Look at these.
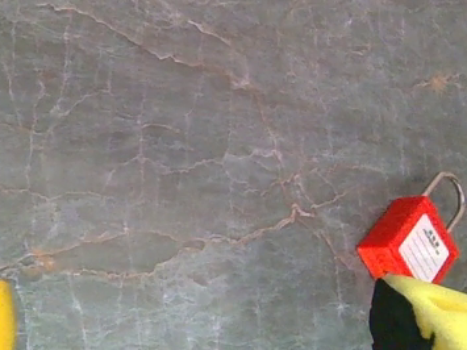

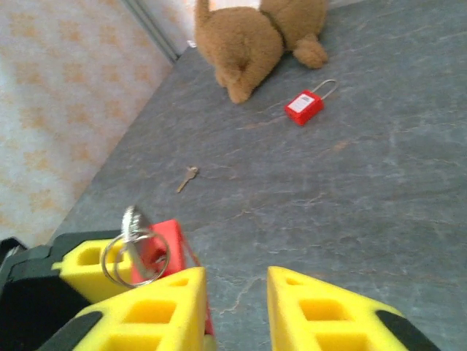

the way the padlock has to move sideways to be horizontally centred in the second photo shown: left.
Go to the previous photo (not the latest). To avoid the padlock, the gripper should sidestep left.
